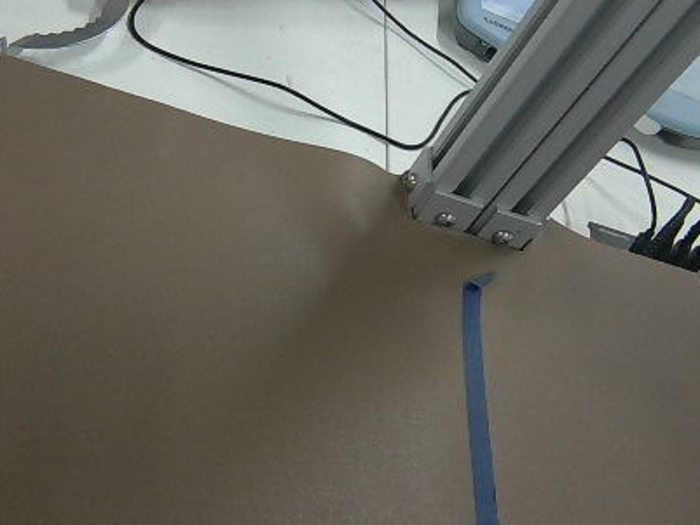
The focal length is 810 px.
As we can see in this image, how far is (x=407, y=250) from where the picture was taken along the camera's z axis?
1.290 feet

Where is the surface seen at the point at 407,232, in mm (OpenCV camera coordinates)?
(28, -15, 399)

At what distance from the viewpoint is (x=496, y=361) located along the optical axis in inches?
14.81

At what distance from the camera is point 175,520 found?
27.7 cm

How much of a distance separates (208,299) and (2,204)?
0.296ft

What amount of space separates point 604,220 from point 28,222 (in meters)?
0.451

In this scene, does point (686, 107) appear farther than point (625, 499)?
Yes

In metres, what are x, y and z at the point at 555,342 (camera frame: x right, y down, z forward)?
(0.099, 0.038, 0.399)

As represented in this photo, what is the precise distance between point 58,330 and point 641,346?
285 mm

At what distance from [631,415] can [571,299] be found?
6.4cm

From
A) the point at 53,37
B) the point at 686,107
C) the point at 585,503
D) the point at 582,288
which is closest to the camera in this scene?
the point at 585,503

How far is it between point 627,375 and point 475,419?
0.098 m

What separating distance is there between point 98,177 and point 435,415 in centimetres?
17.6

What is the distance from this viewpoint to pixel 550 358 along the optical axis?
0.391m

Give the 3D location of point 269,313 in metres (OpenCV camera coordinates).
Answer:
(-0.034, 0.021, 0.341)

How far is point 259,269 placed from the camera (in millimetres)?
352

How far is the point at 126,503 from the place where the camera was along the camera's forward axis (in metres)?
0.273

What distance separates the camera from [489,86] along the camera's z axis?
0.361m

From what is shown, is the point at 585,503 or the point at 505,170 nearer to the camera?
the point at 585,503

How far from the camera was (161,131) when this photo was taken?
374 mm

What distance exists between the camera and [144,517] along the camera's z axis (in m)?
0.273

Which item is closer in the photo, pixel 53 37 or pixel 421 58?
pixel 53 37

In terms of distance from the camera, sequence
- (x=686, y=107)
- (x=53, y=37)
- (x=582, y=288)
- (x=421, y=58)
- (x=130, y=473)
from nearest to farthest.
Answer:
1. (x=130, y=473)
2. (x=582, y=288)
3. (x=53, y=37)
4. (x=421, y=58)
5. (x=686, y=107)
